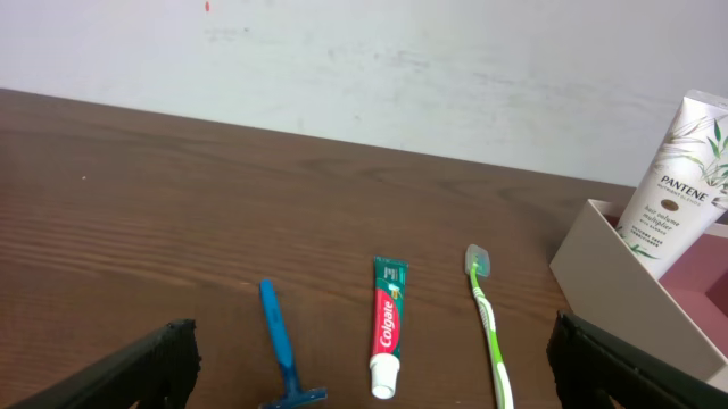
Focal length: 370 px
To line the gripper up with the container near (x=614, y=284), it needs to move 0.211 m to the right.
The gap from the gripper tips to the tube near (x=679, y=182) is around 0.329 m.
Counting only the direction the gripper points, the container near (x=614, y=284) is ahead of the jaw tips by 0.180 m.
